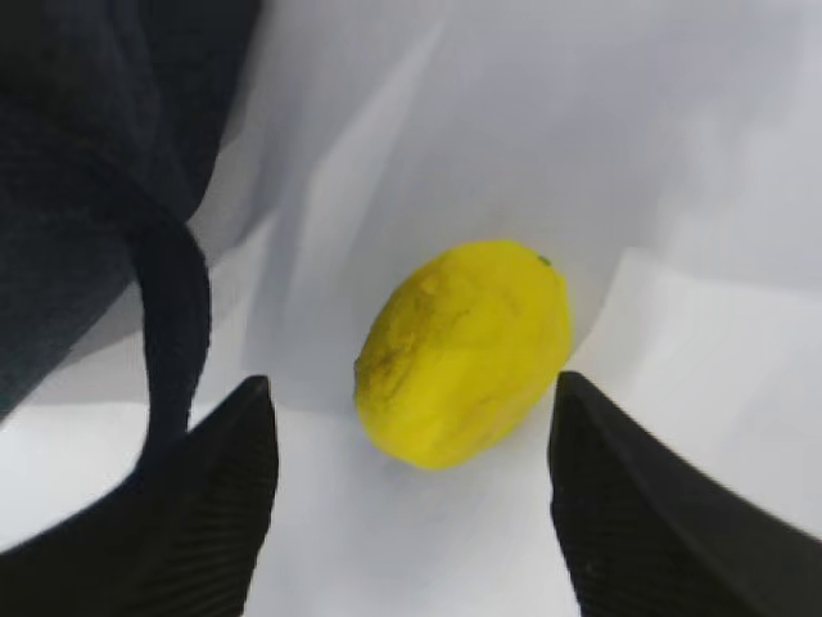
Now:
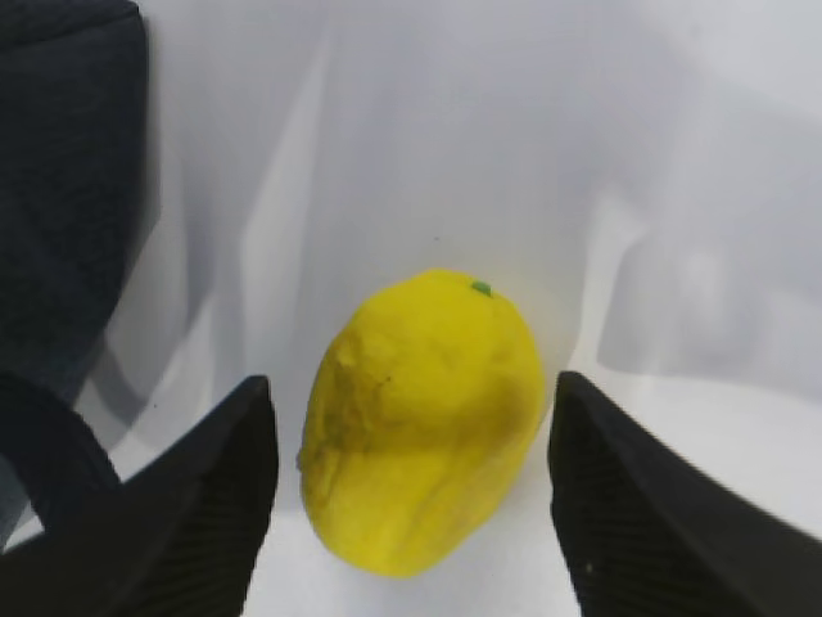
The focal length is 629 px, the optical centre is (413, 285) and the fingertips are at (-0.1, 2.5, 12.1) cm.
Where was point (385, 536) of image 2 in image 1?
[433, 431]
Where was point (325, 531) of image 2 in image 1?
[378, 421]
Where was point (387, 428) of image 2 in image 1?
[456, 349]
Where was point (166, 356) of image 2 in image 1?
[216, 255]
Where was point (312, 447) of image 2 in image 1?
[379, 354]
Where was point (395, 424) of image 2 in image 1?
[463, 347]
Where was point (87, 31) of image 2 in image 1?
out of view
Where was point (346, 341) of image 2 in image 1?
[431, 275]
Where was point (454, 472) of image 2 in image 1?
[499, 394]
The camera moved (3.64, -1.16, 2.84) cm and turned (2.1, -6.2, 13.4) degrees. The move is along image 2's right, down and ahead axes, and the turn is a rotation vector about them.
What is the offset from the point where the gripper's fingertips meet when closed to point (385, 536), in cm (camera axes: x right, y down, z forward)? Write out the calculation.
Same point in image 1: (433, 431)
Lens distortion: small
With the camera's turn undone = (433, 431) rotated by (-2.1, 6.2, -13.4) degrees = (538, 440)
Parallax in x = 538 - 385 = 153 px
Pixels from centre = 538 - 413 = 125 px
Depth = (focal length · move right - pixels from centre · move ahead) / parallax = (629 · 3.64 - 125 · 2.84) / 153 = (2289.56 - 355) / 153 = 1934.56 / 153 = 12.6 cm
Right of the camera = (x - centre x) · depth / focal length = (385 - 413) · 12.6 / 629 = -0.6 cm
Down from the camera = (y - centre y) · depth / focal length = (536 - 285) · 12.6 / 629 = 5.0 cm
Offset = (right, down, depth) - fingertips = (-0.6, 5.0, 12.6) - (-0.1, 2.5, 12.1) = (-0.5, 2.5, 0.5) cm
Is that point where the fingertips would close? no
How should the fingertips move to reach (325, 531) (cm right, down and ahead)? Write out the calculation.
Same point in image 1: (378, 421)
Lens distortion: small
With the camera's turn undone = (378, 421) rotated by (-2.1, 6.2, -13.4) degrees = (481, 442)
Parallax in x = 481 - 325 = 156 px
Pixels from centre = 481 - 413 = 68 px
Depth = (focal length · move right - pixels from centre · move ahead) / parallax = (629 · 3.64 - 68 · 2.84) / 156 = (2289.56 - 193.12) / 156 = 2096.44 / 156 = 13.4 cm
Right of the camera = (x - centre x) · depth / focal length = (325 - 413) · 13.4 / 629 = -1.9 cm
Down from the camera = (y - centre y) · depth / focal length = (531 - 285) · 13.4 / 629 = 5.2 cm
Offset = (right, down, depth) - fingertips = (-1.9, 5.2, 13.4) - (-0.1, 2.5, 12.1) = (-1.8, 2.7, 1.3) cm
Is that point where the fingertips would close? no
